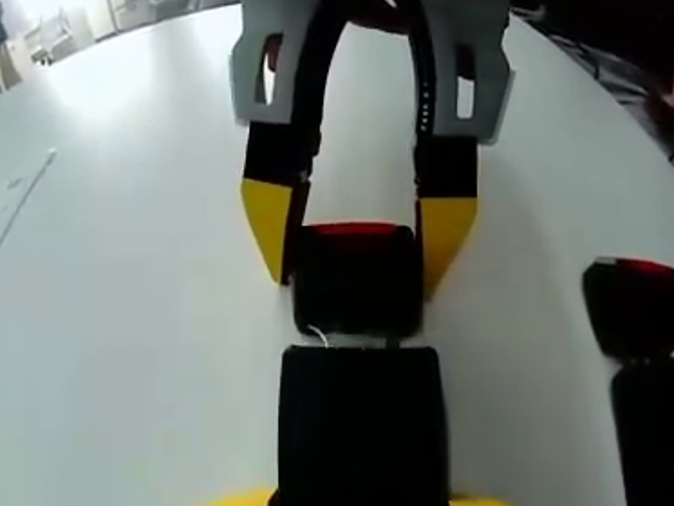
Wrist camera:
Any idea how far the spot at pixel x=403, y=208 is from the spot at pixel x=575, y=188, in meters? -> 0.117 m
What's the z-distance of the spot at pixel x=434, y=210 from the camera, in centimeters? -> 13.9 cm
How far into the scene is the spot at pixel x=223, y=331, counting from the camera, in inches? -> 5.9 in
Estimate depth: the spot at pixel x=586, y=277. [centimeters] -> 15.8 cm
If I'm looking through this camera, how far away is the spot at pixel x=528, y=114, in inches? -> 10.2 in
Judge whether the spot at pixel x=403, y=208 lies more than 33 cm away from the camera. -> No
